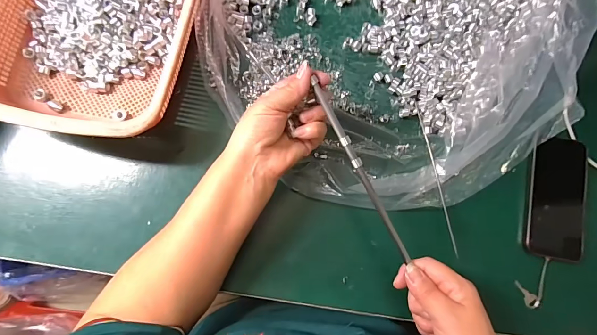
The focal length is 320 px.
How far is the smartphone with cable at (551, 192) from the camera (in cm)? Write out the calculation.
Endpoints: (565, 138), (551, 260)
Real size ≈ 16.4 cm
Apparent size = √((565 − 551)² + (260 − 138)²) = 123 px
Depth = focal length × real size / apparent size = 320 × 16.4 / 123 = 42.7 cm
